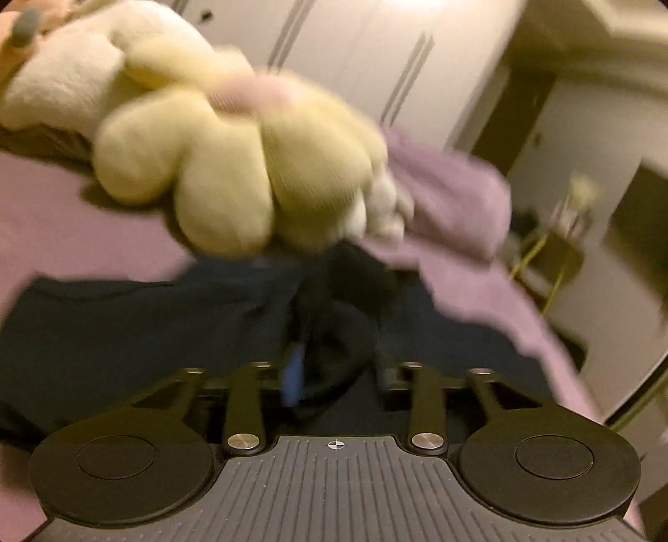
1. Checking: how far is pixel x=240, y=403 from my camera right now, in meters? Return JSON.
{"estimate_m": 0.078}
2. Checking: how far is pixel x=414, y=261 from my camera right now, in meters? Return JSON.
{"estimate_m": 0.645}
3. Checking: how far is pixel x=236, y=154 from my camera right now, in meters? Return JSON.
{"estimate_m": 0.390}
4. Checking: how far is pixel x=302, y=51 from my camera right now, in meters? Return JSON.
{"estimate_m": 1.534}
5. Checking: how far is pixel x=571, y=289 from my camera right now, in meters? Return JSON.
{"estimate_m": 1.738}
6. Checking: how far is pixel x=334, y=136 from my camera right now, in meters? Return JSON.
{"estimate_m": 0.416}
